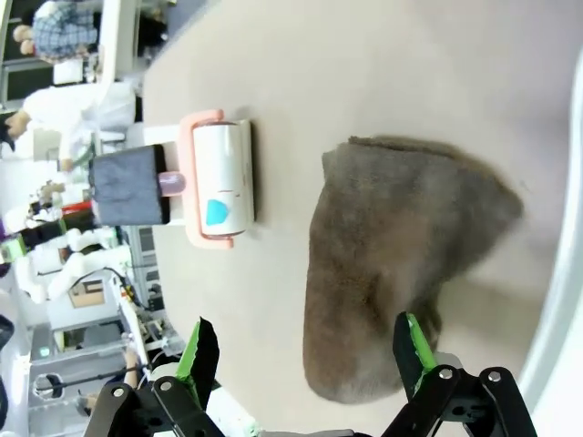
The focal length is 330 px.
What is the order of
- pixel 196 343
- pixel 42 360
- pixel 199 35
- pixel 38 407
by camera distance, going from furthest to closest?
1. pixel 42 360
2. pixel 38 407
3. pixel 199 35
4. pixel 196 343

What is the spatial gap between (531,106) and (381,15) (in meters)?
0.112

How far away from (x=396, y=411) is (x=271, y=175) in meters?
0.232

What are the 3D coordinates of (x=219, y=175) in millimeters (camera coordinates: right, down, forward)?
(-66, -44, 296)

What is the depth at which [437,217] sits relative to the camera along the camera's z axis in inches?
6.23

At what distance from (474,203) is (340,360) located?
12.1 cm

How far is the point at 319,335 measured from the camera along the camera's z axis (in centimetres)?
20.4

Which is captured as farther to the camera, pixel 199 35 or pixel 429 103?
pixel 199 35

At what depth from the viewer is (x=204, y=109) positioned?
1.328 feet

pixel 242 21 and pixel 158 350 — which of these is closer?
pixel 242 21

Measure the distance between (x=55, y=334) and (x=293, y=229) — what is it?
5502 mm

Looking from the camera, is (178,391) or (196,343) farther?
(196,343)

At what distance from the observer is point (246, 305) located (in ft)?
1.296

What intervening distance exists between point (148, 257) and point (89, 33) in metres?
2.521

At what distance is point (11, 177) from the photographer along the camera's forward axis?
3.407m

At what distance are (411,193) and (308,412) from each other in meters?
0.280

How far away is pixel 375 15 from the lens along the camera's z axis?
18.3cm

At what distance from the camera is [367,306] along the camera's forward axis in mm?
186

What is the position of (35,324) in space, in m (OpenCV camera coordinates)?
(-4.013, 1.579, 3.932)

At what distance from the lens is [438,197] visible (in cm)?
15.7

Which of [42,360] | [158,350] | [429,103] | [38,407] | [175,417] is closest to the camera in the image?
[175,417]

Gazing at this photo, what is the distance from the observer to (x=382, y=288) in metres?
0.181

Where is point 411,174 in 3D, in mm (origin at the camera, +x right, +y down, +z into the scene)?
(62, -26, 165)
